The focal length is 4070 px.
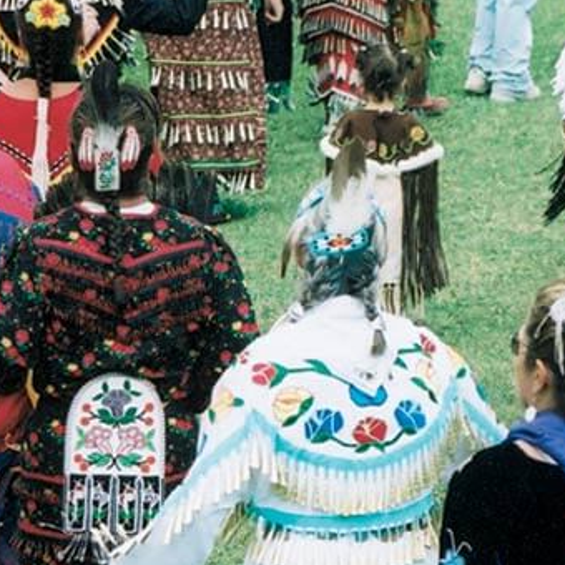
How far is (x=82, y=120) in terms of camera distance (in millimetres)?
7623

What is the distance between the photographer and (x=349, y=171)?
7.13 metres

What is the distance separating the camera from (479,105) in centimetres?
1977

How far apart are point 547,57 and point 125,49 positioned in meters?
9.98

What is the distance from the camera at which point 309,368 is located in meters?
6.95

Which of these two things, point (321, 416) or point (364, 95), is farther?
point (364, 95)

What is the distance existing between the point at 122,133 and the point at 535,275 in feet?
25.4

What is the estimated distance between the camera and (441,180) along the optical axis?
57.5 feet

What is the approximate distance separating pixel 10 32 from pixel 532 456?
4332 mm

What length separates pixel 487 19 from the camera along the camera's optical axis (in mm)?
20020

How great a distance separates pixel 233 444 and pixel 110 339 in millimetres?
818

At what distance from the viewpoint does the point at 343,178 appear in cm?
709

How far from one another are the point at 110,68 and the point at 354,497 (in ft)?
3.95

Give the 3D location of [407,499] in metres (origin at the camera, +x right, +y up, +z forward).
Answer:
(0.22, -0.38, 7.09)

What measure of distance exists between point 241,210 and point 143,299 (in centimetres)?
914

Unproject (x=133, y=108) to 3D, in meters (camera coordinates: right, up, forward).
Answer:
(-0.28, 0.33, 7.64)

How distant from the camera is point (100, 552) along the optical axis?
305 inches

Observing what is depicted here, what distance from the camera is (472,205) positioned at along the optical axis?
55.4ft

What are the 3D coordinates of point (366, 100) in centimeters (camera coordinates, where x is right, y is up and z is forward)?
(26, 56, 1261)

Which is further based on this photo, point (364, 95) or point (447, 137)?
point (447, 137)

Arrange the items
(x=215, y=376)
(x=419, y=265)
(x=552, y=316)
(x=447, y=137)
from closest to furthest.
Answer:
(x=552, y=316)
(x=215, y=376)
(x=419, y=265)
(x=447, y=137)

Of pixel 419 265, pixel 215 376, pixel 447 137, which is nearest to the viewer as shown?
pixel 215 376

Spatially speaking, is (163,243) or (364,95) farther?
(364,95)
